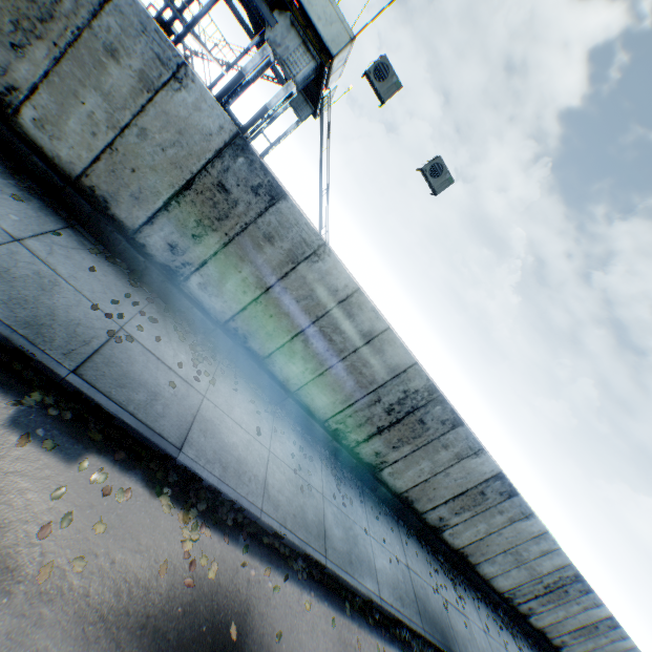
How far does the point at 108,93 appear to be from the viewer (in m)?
5.53

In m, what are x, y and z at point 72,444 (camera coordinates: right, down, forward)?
(-3.13, 1.47, 4.18)

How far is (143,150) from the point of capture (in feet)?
19.4

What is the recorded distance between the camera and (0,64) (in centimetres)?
530

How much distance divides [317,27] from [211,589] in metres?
12.5

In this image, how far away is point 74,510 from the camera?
379 cm

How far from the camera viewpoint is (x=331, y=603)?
6.25 m

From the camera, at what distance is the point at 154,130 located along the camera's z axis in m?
5.79

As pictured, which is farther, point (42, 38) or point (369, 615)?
point (369, 615)

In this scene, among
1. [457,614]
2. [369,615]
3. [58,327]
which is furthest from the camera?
[457,614]

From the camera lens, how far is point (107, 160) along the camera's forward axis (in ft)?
19.5

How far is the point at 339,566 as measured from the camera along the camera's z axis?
22.2 ft

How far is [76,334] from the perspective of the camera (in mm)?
4902

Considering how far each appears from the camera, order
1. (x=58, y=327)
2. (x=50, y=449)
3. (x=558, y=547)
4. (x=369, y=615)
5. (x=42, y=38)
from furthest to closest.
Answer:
(x=558, y=547) > (x=369, y=615) > (x=42, y=38) > (x=58, y=327) > (x=50, y=449)

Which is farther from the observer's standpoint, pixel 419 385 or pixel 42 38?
pixel 419 385

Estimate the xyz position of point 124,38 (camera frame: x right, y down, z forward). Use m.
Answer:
(-3.15, -4.50, 5.23)

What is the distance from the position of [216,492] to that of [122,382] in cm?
228

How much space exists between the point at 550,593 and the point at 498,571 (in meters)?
3.01

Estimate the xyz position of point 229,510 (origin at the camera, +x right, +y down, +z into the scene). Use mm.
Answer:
(-1584, 3030, 5544)

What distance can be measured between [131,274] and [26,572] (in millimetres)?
4956

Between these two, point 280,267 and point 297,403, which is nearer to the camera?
point 280,267

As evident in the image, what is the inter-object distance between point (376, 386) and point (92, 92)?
792cm

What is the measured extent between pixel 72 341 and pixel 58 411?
102 cm
